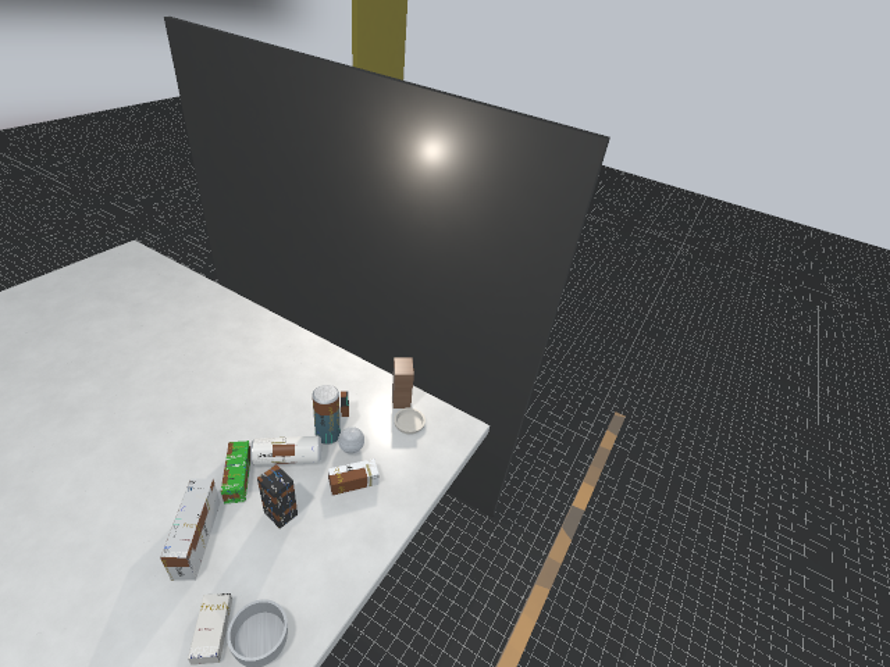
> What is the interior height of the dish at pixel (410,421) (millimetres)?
12
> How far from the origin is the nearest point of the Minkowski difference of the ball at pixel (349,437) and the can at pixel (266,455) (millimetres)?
34
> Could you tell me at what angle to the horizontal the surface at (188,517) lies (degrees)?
0
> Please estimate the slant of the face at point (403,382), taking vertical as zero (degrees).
0
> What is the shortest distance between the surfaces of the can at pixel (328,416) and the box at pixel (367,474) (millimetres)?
83
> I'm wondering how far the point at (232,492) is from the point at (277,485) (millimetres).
126
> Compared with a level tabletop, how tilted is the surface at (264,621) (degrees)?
0
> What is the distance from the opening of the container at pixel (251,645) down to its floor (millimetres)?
32
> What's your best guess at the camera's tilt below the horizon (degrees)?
39
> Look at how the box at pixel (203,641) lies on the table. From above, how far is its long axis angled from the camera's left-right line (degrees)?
84
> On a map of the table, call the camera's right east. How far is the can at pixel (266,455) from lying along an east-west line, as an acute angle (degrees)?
8
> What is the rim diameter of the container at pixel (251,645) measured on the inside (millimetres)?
77
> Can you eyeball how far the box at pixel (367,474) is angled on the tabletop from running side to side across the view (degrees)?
20
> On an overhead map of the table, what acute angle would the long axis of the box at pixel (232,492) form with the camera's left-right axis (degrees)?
79
